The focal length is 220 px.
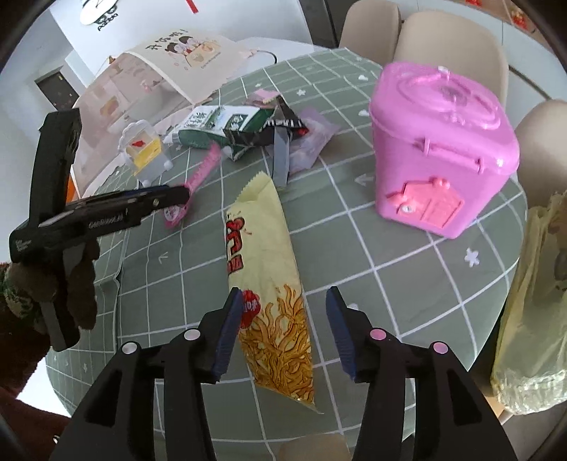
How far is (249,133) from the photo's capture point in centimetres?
20.1

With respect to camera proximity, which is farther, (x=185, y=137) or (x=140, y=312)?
(x=185, y=137)

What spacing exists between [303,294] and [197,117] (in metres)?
0.266

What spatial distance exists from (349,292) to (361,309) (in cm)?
1.4

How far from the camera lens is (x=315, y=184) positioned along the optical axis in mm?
179

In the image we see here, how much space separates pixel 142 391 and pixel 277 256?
0.102 metres

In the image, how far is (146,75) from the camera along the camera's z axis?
0.429 m

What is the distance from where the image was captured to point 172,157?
28.1 centimetres

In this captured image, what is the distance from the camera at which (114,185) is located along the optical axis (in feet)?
1.061

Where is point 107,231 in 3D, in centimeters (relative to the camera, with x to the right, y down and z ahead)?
(-12.0, -0.5, 11.4)

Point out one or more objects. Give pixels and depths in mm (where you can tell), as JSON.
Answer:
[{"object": "pink lidded bin", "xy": [443, 142], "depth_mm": 65}, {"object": "pink wrapper", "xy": [202, 170], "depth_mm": 204}, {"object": "long yellow noodle wrapper", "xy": [262, 255], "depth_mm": 131}, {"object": "pale yellow plastic bag", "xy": [531, 301]}]

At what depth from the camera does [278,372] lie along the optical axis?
100 millimetres

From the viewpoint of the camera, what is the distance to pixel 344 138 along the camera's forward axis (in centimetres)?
19.6

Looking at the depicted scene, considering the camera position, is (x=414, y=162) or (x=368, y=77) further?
(x=368, y=77)

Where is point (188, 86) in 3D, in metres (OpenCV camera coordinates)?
(-0.196, -0.311, 0.338)

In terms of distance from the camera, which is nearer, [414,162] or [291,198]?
[414,162]

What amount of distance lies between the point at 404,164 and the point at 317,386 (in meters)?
0.135

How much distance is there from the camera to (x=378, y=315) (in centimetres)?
12.2
